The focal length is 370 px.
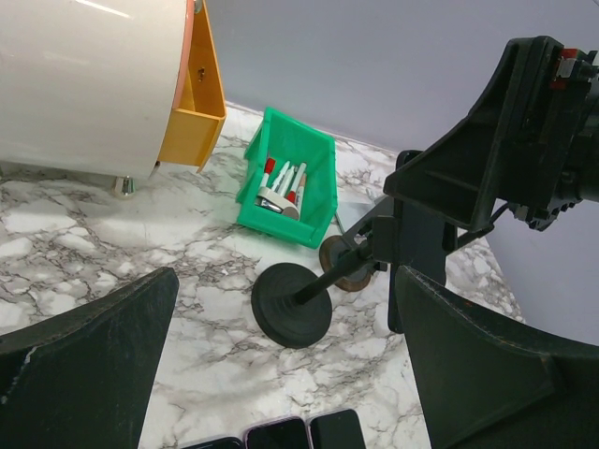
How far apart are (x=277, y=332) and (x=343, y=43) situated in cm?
44.6

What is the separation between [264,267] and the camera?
0.48m

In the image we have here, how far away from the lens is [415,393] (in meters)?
0.51

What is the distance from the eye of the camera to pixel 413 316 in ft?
0.41

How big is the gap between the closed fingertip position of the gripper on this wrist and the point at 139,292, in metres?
0.06

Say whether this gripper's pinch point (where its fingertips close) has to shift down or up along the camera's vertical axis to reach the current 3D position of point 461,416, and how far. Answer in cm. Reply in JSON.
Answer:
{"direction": "down", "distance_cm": 2.7}

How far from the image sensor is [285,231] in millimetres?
490

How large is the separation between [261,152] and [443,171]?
29.3cm

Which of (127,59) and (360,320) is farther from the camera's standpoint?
(360,320)

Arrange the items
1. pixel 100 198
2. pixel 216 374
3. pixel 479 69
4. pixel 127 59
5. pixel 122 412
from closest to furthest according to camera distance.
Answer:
pixel 122 412 → pixel 127 59 → pixel 216 374 → pixel 100 198 → pixel 479 69

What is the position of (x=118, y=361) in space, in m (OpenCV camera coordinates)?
(-0.051, 0.037, 0.100)

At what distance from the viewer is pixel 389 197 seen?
497mm

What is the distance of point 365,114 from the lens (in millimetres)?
719

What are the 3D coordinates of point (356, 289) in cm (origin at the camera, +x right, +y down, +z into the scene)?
(7.9, 8.9, 54.4)

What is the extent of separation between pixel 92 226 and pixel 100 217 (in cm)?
1.5

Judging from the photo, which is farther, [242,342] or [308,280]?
[308,280]

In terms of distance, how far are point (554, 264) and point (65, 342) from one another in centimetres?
87.5

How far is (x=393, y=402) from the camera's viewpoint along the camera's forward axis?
0.48 m

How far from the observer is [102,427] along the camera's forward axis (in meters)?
0.09

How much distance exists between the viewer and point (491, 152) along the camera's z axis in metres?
0.19

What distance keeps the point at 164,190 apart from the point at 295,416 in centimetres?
31.4

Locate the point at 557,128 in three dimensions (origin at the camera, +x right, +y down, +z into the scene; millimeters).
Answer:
(136, -53, 193)

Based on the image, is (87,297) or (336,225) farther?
(336,225)

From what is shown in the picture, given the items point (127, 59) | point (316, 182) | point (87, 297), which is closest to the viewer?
point (127, 59)

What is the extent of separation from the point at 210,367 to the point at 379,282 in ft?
1.00

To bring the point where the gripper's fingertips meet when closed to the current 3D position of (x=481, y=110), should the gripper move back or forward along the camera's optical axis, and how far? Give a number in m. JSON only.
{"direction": "forward", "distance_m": 0.050}

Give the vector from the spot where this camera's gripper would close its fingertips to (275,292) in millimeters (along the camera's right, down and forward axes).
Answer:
(-27, 59, 305)
